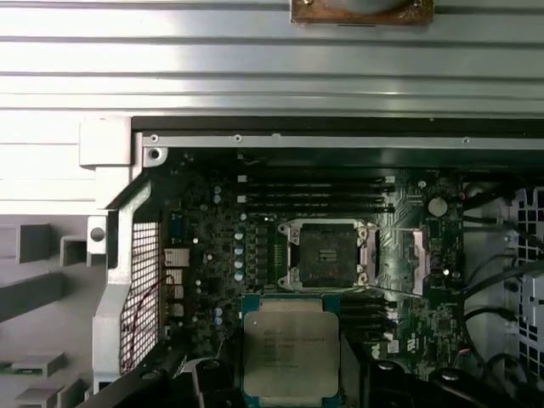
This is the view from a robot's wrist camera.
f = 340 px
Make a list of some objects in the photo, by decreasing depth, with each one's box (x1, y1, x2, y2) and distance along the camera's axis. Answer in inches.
1. black cable: [462, 180, 523, 212], 14.2 in
2. black cable: [464, 307, 518, 321], 14.1 in
3. green motherboard: [162, 160, 463, 378], 13.8 in
4. black cable: [457, 294, 507, 394], 13.2 in
5. black cable: [487, 353, 536, 385], 13.2 in
6. black cable: [463, 216, 544, 252], 13.0 in
7. black cable: [462, 261, 544, 300], 11.3 in

